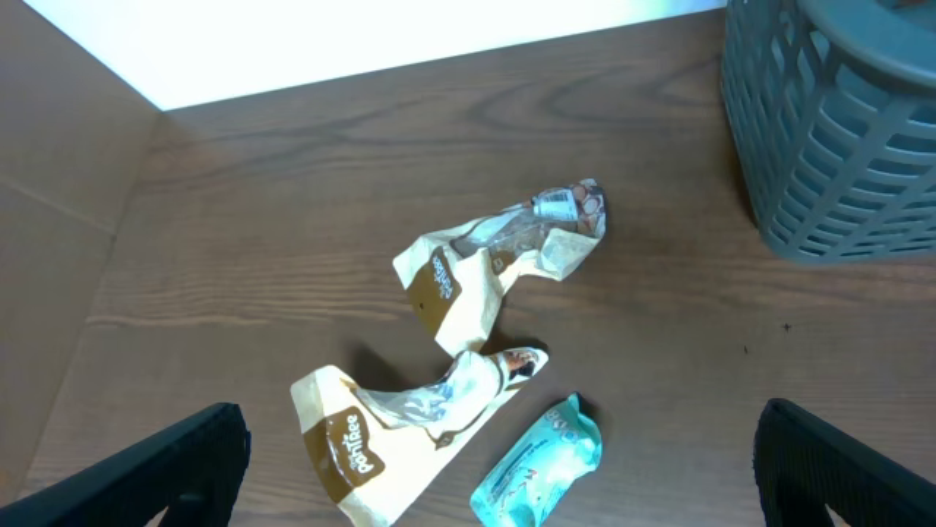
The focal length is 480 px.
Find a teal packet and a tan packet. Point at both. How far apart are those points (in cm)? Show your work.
Teal packet: pixel (553, 454), depth ≈ 35.6 cm
Tan packet: pixel (462, 264), depth ≈ 42.9 cm
Gap across the image ≈ 15.9 cm
Depth gap = 42.9 − 35.6 = 7.3 cm
Total distance = √(gap across the image² + depth gap²) = √(15.9² + 7.3²) = 17.5 cm
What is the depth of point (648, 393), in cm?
40.0
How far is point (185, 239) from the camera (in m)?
0.621
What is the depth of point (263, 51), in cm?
62.9
